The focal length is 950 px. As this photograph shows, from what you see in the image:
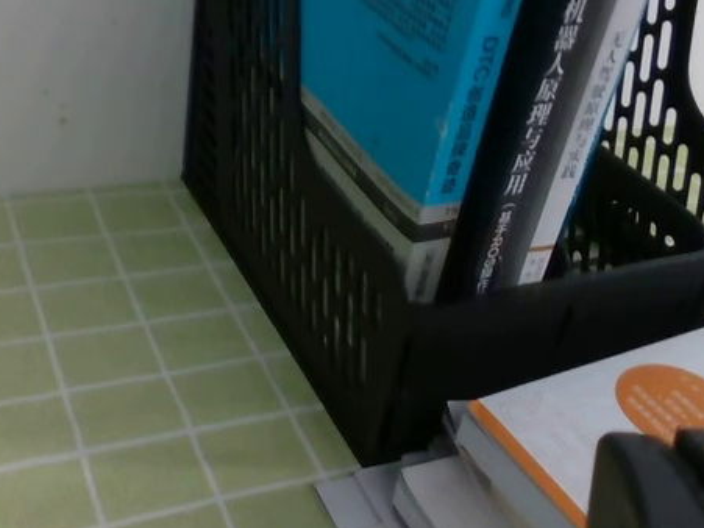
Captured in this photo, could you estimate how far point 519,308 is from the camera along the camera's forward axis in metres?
0.39

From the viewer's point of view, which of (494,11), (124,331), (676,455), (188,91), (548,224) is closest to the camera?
(676,455)

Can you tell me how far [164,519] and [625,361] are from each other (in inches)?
8.24

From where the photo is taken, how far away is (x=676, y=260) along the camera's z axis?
43.1cm

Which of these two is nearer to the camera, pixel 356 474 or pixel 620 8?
pixel 620 8

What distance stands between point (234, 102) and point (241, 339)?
130 mm

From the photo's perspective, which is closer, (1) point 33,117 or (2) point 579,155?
(2) point 579,155

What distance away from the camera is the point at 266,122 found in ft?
1.57

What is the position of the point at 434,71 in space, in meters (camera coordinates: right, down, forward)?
(0.030, -0.069, 0.342)

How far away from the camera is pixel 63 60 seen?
52.7cm

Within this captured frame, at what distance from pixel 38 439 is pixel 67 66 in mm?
226

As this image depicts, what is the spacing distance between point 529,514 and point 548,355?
0.09 metres

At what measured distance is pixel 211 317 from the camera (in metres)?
0.49

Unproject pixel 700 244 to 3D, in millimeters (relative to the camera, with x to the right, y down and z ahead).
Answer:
(175, -10, 493)

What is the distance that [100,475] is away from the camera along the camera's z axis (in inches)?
15.52

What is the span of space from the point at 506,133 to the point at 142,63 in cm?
27.6

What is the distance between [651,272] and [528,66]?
0.439 ft

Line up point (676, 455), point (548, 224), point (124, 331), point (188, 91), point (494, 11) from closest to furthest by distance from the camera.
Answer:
point (676, 455)
point (494, 11)
point (548, 224)
point (124, 331)
point (188, 91)

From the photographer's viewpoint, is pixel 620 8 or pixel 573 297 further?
pixel 573 297

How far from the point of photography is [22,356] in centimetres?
44.6

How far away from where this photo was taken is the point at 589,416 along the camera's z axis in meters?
0.39

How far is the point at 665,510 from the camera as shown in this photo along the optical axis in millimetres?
95

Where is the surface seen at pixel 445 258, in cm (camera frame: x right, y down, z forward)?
(3.8, -0.2, 38.6)
